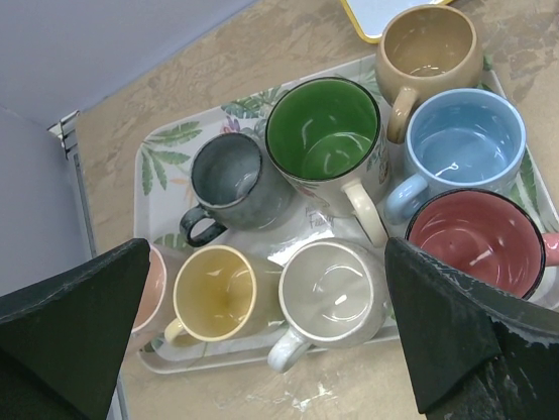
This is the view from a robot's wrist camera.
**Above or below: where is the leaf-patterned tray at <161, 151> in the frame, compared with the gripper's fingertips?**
Above

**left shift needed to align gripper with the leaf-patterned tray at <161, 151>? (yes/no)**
Yes

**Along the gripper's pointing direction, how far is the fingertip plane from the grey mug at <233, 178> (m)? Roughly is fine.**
Approximately 0.22 metres

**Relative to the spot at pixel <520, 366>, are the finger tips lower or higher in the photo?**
Higher

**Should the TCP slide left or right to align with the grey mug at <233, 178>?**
Left

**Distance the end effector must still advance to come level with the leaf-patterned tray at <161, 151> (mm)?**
Approximately 312 millimetres

